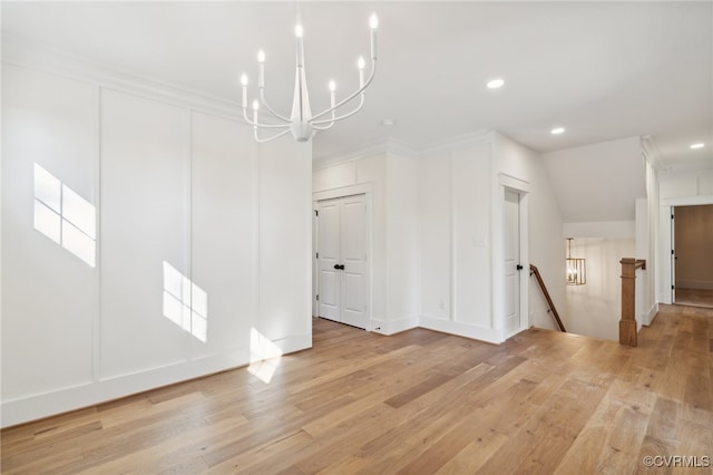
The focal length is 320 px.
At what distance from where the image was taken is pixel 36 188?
7.96ft

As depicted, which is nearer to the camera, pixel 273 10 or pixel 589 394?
pixel 273 10

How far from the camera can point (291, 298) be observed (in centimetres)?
385

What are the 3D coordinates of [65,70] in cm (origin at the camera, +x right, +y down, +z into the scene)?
(-229, -131, 254)

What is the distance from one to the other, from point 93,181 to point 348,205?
3276 mm

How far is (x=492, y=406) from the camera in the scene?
8.46 feet

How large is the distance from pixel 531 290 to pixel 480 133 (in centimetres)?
268

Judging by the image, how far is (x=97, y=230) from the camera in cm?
265

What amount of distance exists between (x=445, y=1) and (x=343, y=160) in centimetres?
337

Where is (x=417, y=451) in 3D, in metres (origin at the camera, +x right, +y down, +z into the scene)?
(0.38, 1.34, 2.03)

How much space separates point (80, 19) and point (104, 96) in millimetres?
706

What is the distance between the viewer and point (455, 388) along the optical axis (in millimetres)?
2895

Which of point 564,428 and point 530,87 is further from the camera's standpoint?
point 530,87

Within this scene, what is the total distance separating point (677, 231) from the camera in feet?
28.6

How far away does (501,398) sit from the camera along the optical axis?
2.70m

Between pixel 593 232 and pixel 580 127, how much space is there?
2663 millimetres

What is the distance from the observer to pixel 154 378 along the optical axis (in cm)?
288

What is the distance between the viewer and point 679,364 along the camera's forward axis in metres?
3.39

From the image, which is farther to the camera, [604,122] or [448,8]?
[604,122]

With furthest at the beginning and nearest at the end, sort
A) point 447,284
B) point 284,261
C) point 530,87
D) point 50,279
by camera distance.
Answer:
point 447,284 → point 284,261 → point 530,87 → point 50,279

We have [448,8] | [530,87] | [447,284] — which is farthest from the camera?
[447,284]

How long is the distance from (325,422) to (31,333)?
2266 millimetres

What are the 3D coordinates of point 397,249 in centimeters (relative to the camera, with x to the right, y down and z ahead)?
(60, 17, 477)
